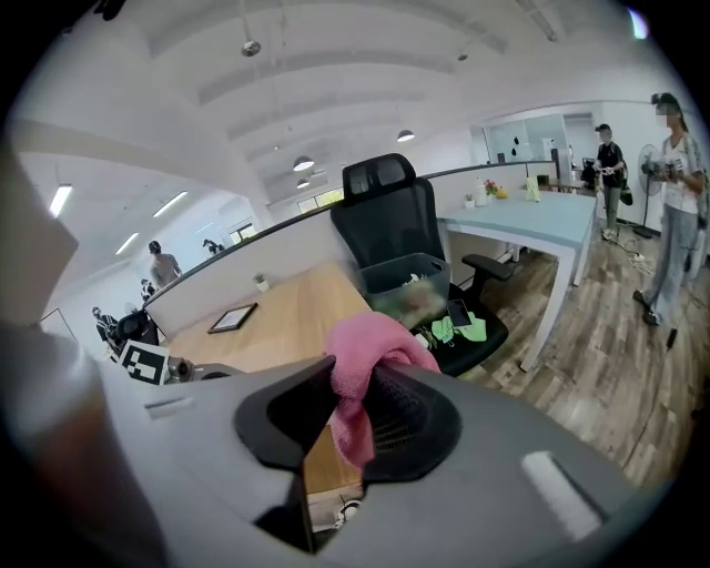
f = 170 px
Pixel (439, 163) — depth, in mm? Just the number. 4350
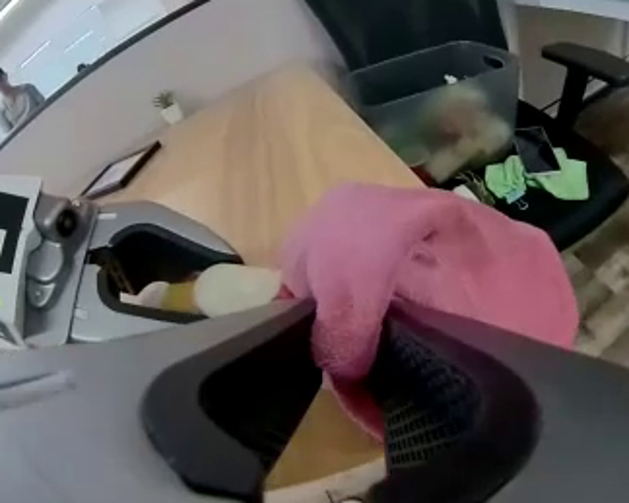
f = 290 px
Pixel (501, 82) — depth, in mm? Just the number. 442
